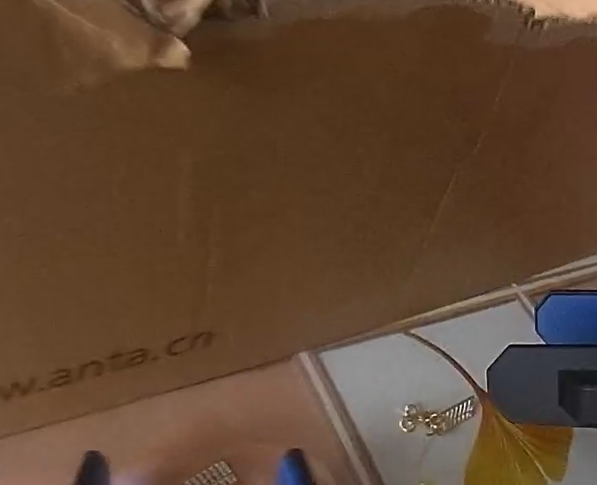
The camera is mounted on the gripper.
**Question:** In terms of distance from the camera, by what margin does point (515,218) exceed point (496,24)?
[A] 3.3 centimeters
[B] 6.4 centimeters
**Answer:** [B]

**Question:** How far does point (147,32) sit from the cardboard box at (174,190)?
[A] 6.7 centimeters
[B] 3.2 centimeters
[C] 1.5 centimeters
[D] 14.0 centimeters
**Answer:** [B]

**Question:** Could you check which is nearer to the camera, point (389,263) or the cardboard box at (174,190)?
[A] the cardboard box at (174,190)
[B] point (389,263)
**Answer:** [A]

**Question:** Where along the depth axis is point (526,175), counting from the camera?
[A] 8.7 centimeters
[B] 5.0 centimeters
[C] 15.4 centimeters
[D] 27.0 centimeters
**Answer:** [C]

**Question:** Given point (486,130) and point (147,32), return the one closer to the camera.
[A] point (486,130)
[B] point (147,32)
**Answer:** [B]

**Question:** What's the as-the-crow-flies distance from point (515,218) to point (389,263)?
[A] 8.7 centimeters
[B] 3.0 centimeters
[C] 5.1 centimeters
**Answer:** [C]

**Question:** I want to know how far point (486,130) is from point (55,192).
[A] 9.9 centimeters
[B] 6.8 centimeters
**Answer:** [A]

